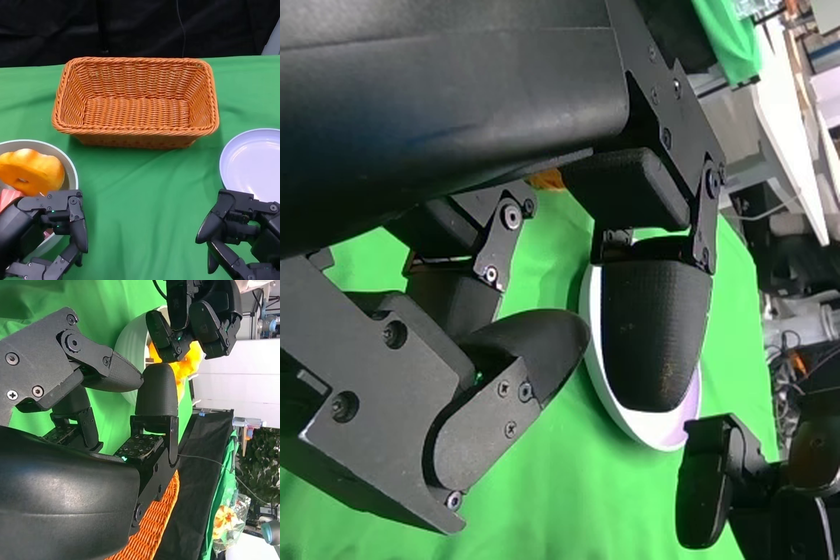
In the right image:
### In terms of depth, which comes first from the camera: the plate near (632, 426) or the surface at (504, 112)?
the surface at (504, 112)

### When you look at this photo, can you tell me which of the two, the surface at (605, 414) or the surface at (839, 277), is positioned farther away from the camera that took it?
the surface at (839, 277)

### Camera-to-surface at (453, 156) range? (Unit: cm)
6.7 cm

### What's the extra depth of the surface at (398, 323) beyond the surface at (472, 33)? (Unit: cm)
2.0 cm

### the surface at (478, 139) further than 4 cm from cam
yes

### Let me check the distance from the plate near (632, 426) to the surface at (398, 323). (Unit: cm)
37.6 cm

### Give me the direct distance from the surface at (504, 112) to the surface at (839, 277). (Unit: cm)
207.3 cm

